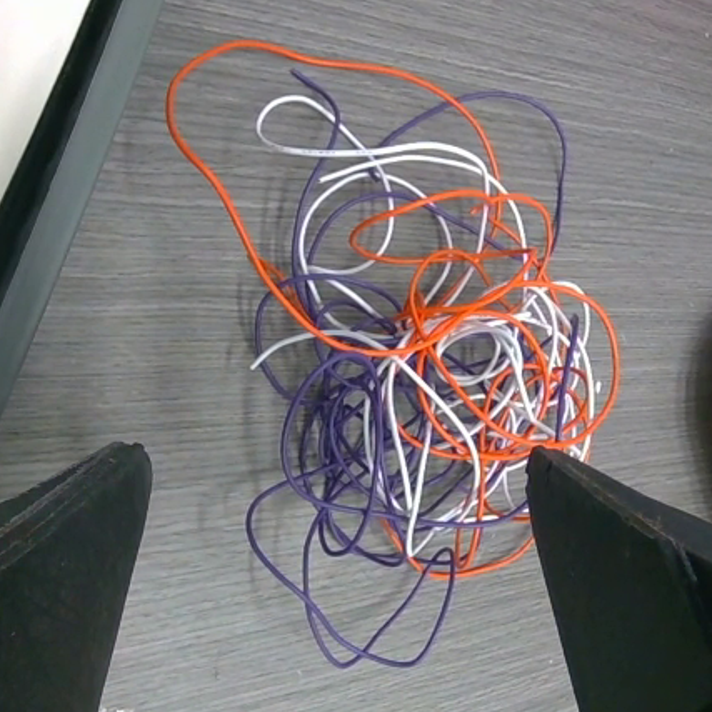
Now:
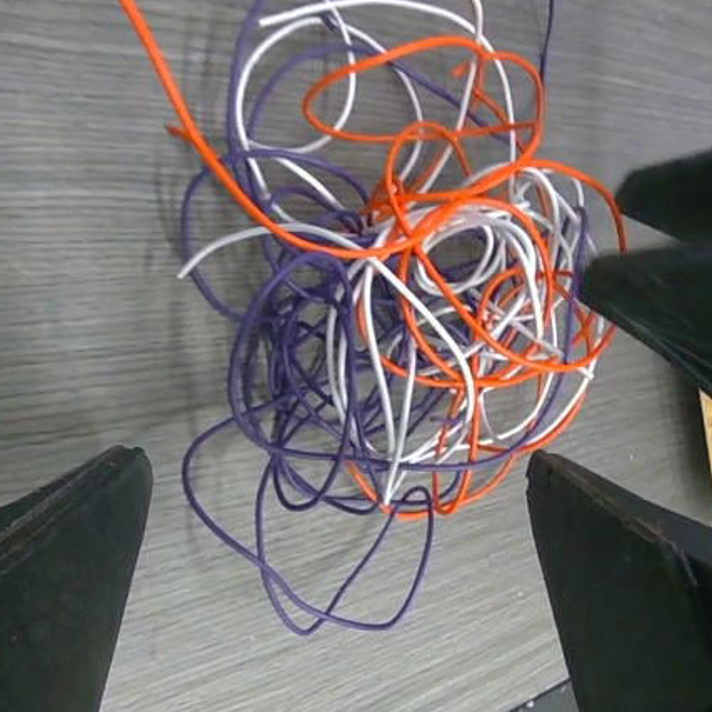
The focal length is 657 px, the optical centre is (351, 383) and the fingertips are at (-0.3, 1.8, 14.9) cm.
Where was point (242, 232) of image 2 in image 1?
[302, 334]
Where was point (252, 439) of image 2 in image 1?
[303, 496]
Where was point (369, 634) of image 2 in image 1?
[403, 680]
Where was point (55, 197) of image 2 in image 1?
[164, 309]
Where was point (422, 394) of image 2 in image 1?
[442, 465]
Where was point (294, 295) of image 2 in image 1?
[339, 384]
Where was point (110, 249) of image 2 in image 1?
[201, 346]
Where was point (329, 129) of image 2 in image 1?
[372, 255]
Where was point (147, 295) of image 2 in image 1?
[227, 382]
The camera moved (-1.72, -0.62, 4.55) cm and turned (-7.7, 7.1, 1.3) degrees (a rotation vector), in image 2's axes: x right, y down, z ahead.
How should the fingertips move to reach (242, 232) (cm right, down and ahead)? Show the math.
Same point in image 1: (302, 334)
Lens distortion: small
Without the rotation = (302, 334) rotated by (7.7, -7.1, -1.3) degrees = (215, 244)
Parallax in x = 215 − 242 = -27 px
Pixels from centre = 215 − 351 = -136 px
Depth = (focal length × move right − pixels from centre × move ahead) / parallax = (657 × (-1.72) − (-136) × 4.55) / (-27) = (-1130.04 − (-618.8)) / (-27) = -511.24 / (-27) = 18.9 cm
Right of the camera = (x − centre x) × depth / focal length = (242 − 351) × 18.9 / 657 = -3.1 cm
Down from the camera = (y − centre y) × depth / focal length = (232 − 383) × 18.9 / 657 = -4.3 cm
From the fingertips = (right, down, depth) − fingertips = (-3.1, -4.3, 18.9) − (-0.3, 1.8, 14.9) = (-2.8, -6.1, 4.0) cm
Would the fingertips close on that exact spot? no
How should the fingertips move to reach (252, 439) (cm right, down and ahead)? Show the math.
Same point in image 1: (303, 496)
Lens distortion: small
Without the rotation = (303, 496) rotated by (7.7, -7.1, -1.3) degrees = (223, 410)
Parallax in x = 223 − 252 = -29 px
Pixels from centre = 223 − 351 = -128 px
Depth = (focal length × move right − pixels from centre × move ahead) / parallax = (657 × (-1.72) − (-128) × 4.55) / (-29) = (-1130.04 − (-582.4)) / (-29) = -547.64 / (-29) = 18.9 cm
Right of the camera = (x − centre x) × depth / focal length = (252 − 351) × 18.9 / 657 = -2.8 cm
Down from the camera = (y − centre y) × depth / focal length = (439 − 383) × 18.9 / 657 = 1.6 cm
From the fingertips = (right, down, depth) − fingertips = (-2.8, 1.6, 18.9) − (-0.3, 1.8, 14.9) = (-2.5, -0.2, 4.0) cm
Would the fingertips close on that exact spot? no
